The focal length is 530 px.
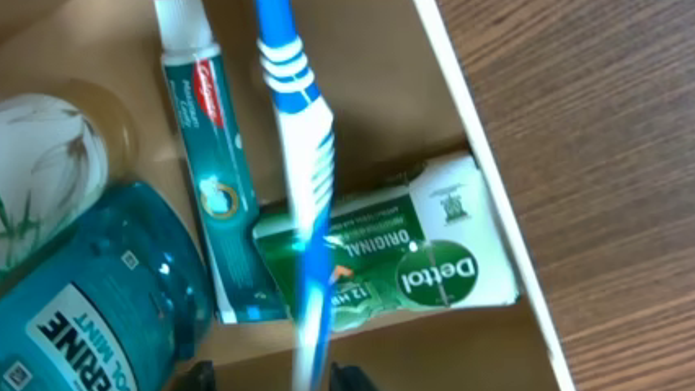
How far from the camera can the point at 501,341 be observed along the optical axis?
206 millimetres

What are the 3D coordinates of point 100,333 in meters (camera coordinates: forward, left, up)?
(0.159, 0.078, -0.044)

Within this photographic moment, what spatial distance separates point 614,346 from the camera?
0.229 m

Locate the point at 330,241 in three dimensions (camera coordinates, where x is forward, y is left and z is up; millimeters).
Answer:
(189, 7, -16)

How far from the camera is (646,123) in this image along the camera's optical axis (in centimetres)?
19.1

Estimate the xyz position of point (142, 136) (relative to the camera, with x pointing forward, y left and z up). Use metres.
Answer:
(0.214, 0.086, 0.025)

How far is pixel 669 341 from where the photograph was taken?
22.5 cm

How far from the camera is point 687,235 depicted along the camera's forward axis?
206 millimetres

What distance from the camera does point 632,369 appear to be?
0.762 feet

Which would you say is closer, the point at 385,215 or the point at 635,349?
the point at 385,215

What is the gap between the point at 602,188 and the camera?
20.2 centimetres

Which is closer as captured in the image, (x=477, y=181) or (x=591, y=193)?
(x=477, y=181)

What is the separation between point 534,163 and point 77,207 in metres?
0.165

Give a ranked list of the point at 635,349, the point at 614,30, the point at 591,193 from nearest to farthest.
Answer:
the point at 614,30, the point at 591,193, the point at 635,349

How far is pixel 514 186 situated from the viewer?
0.206 metres

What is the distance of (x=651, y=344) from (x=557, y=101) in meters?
0.110

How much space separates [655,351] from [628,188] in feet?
0.243

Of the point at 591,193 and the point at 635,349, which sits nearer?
the point at 591,193

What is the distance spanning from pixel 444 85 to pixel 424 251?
59mm

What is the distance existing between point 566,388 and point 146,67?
0.177 m

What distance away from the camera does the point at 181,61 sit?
0.177 metres

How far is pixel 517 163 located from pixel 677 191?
0.180 ft

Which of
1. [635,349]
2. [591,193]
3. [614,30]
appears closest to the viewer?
[614,30]
